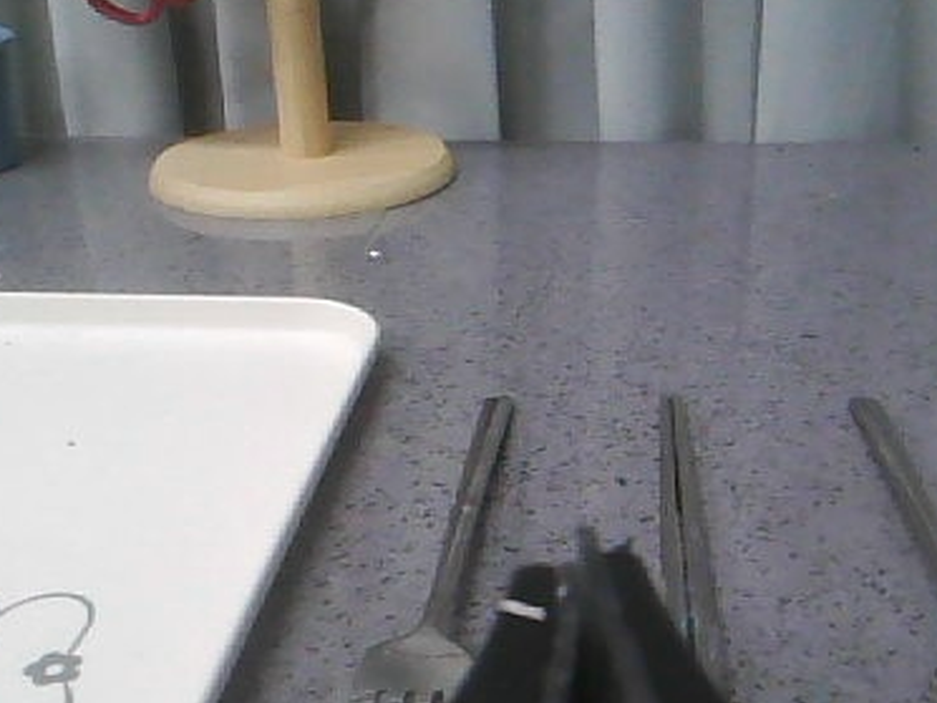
<question>Looking at this frame, how far are the fingertips from the tray @ <31, 497>? Roughly is fine. Spell it out.</question>
<answer>Twenty-six centimetres.</answer>
